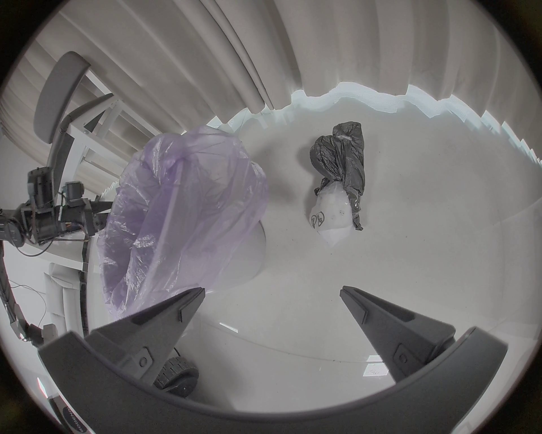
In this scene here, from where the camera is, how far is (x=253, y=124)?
1.564 ft

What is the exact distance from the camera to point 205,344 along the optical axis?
278 mm

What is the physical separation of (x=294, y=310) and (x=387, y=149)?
0.41m

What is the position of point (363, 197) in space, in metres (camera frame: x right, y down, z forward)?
(0.192, -0.042, 0.267)

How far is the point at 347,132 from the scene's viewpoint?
0.680 ft

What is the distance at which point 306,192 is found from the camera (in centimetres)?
31.8

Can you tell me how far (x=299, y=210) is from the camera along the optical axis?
0.31 metres

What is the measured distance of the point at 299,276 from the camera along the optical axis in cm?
26.8

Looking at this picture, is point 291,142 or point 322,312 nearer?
point 322,312

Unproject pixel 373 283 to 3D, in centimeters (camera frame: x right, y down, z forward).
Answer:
(18.4, 11.6, 21.2)

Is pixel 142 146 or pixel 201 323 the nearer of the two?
pixel 201 323

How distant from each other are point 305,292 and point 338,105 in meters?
0.54

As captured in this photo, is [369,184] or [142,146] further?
[142,146]

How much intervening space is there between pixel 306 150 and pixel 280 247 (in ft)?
0.84

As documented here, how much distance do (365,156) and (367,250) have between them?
8.44 inches

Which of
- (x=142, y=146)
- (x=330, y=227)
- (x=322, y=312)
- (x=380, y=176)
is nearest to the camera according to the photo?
(x=330, y=227)

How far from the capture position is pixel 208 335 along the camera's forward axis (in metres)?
0.28

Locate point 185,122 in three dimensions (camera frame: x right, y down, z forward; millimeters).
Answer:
(-368, -412, 508)

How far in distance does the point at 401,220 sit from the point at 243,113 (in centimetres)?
65.0

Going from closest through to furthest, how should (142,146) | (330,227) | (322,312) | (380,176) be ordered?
(330,227) < (322,312) < (380,176) < (142,146)

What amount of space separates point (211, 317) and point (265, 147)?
48.3cm

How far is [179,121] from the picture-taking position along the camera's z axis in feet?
1.62

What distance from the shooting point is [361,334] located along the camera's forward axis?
7.42 inches
